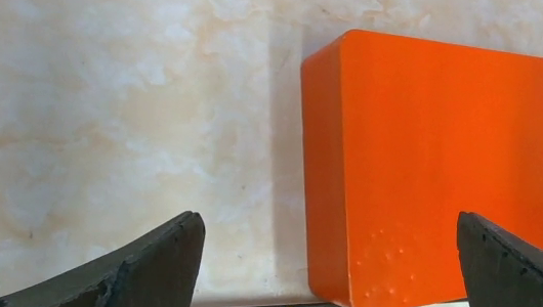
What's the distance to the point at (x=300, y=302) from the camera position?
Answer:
34.6 centimeters.
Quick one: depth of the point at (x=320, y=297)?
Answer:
33.2 centimeters.
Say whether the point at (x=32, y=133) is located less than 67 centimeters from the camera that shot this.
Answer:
Yes.
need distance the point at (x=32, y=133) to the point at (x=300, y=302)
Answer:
22.0 centimeters.
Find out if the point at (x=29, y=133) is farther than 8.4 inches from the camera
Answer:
Yes.
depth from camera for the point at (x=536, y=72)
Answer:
36.9 centimeters.
